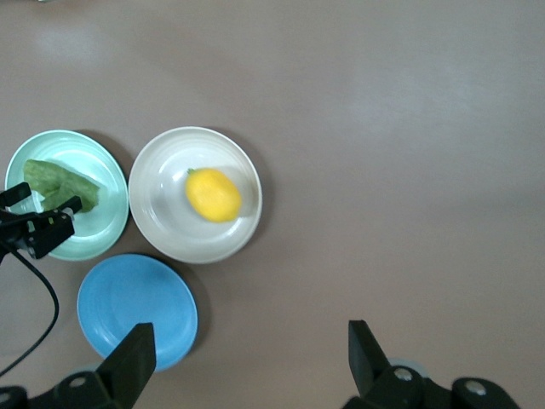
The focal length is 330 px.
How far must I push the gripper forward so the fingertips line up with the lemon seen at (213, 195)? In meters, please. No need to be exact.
About 0.27 m.

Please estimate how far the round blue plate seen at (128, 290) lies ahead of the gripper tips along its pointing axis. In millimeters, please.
Still 342 mm.

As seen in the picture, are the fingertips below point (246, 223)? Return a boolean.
True.

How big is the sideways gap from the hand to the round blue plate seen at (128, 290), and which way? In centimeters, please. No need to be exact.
It's 22 cm left.

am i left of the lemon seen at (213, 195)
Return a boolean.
False

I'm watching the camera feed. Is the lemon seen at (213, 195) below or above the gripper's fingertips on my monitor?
In the shot, the lemon seen at (213, 195) is above the gripper's fingertips.

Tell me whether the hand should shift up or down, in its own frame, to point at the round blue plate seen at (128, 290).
It's down in the gripper's frame.

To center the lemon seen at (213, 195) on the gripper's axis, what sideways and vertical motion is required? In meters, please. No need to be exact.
Shift 0.07 m left and 0.04 m up.

